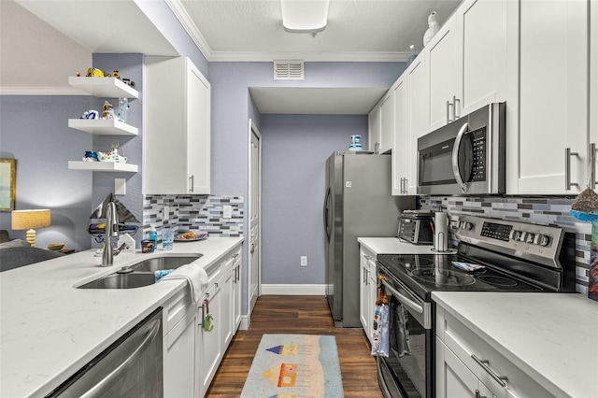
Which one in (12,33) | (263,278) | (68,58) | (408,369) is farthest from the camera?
(263,278)

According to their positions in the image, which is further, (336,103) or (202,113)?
(336,103)

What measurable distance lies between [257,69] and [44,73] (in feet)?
8.11

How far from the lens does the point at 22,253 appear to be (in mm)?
2049

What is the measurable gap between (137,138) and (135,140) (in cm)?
2

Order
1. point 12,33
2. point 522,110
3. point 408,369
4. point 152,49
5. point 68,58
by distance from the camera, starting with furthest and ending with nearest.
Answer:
point 68,58
point 12,33
point 152,49
point 408,369
point 522,110

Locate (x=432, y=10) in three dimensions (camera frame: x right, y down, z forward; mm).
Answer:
(987, -1396, 2350)

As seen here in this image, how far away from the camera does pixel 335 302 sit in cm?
312

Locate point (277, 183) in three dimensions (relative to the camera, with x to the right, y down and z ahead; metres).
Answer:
(-0.27, -0.20, 4.06)

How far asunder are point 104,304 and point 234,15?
2.21 m

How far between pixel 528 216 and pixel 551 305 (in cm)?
58

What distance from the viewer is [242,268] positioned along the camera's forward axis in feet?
10.1

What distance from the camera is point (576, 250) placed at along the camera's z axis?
4.20 ft

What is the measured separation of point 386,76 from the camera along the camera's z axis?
308 cm

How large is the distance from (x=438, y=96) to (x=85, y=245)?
14.7 feet

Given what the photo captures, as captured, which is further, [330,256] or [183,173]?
[330,256]

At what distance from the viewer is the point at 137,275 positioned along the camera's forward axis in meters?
1.73

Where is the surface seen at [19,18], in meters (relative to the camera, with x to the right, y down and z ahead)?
(-2.13, -1.38, 2.42)

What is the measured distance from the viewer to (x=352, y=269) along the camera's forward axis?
304cm

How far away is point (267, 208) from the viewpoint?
13.3 ft

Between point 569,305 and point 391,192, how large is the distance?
192 centimetres

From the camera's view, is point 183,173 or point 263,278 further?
point 263,278

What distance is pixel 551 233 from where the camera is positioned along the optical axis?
52.2 inches
